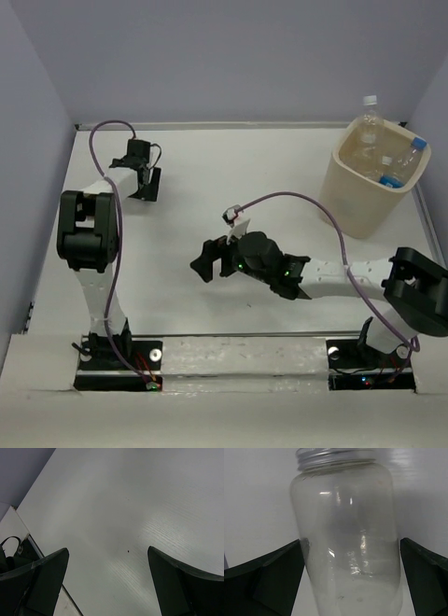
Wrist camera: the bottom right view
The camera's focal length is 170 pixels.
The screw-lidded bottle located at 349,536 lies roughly 0.023 m from the fingertips.
